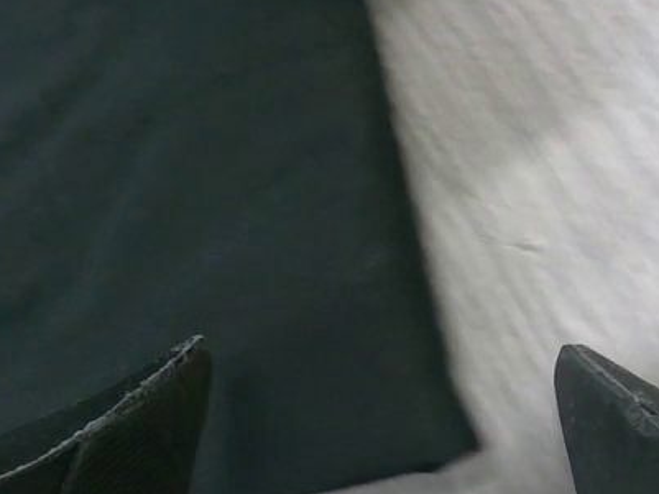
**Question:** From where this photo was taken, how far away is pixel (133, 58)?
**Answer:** 231 millimetres

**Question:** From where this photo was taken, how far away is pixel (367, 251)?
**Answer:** 175 millimetres

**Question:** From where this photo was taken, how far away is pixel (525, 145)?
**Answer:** 164 millimetres

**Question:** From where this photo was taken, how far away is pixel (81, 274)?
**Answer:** 220 millimetres

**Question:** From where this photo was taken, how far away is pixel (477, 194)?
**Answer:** 168 millimetres

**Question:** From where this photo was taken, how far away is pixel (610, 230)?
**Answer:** 150 millimetres

